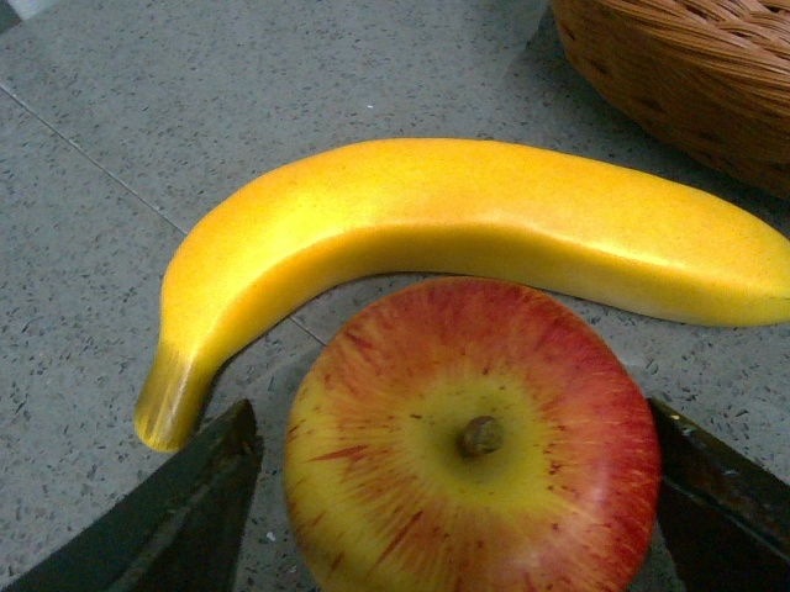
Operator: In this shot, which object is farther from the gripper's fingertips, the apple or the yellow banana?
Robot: The yellow banana
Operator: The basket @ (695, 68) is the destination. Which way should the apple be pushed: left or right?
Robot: Right
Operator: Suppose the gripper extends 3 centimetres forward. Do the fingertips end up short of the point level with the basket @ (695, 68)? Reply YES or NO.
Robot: YES
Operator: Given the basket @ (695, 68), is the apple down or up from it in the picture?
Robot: Down
